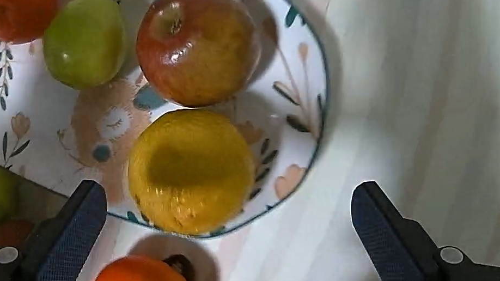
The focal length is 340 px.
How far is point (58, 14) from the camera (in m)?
0.182
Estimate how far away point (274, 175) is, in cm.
17.8
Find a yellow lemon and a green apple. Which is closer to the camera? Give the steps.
Yellow lemon: at (191, 164), depth ≈ 14.2 cm
Green apple: at (83, 43), depth ≈ 17.6 cm
Comparison: 14.2 < 17.6
Answer: yellow lemon
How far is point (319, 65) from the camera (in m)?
0.174
